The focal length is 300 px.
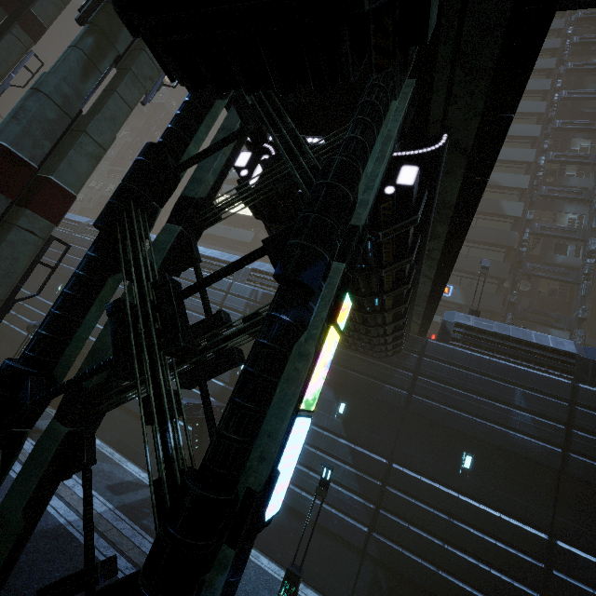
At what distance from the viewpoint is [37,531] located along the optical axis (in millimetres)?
9875

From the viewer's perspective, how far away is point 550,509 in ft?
37.7

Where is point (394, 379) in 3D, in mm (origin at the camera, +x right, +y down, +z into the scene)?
(4705, 3978, 14547)

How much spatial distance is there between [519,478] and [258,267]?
1689 cm

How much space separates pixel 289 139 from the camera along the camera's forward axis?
10.7 feet

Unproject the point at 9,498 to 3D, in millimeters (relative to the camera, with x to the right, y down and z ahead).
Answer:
(-3415, 2378, 3531)

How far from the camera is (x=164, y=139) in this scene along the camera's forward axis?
3.96 metres

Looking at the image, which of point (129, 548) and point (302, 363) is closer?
point (302, 363)

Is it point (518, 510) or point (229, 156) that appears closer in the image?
point (229, 156)

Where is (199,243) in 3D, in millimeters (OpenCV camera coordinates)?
(-12353, -6850, 37469)

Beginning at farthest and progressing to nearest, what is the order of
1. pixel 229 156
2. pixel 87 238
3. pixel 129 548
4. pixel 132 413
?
pixel 87 238, pixel 132 413, pixel 129 548, pixel 229 156

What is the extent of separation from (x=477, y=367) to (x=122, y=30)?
1840 centimetres

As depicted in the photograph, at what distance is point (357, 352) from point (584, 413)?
9.40 metres

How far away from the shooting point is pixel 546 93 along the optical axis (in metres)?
29.5

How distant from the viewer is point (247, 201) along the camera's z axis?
4.71m

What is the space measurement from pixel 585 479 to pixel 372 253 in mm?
13622

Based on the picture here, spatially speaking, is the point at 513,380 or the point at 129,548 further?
the point at 513,380

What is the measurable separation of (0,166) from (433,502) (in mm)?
18356

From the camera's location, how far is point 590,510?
1117cm

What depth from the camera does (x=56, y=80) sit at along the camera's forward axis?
26.6 ft

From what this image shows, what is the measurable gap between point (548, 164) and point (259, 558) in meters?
39.9

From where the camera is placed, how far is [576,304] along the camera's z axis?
2312cm

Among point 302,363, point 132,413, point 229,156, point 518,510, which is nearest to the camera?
point 302,363
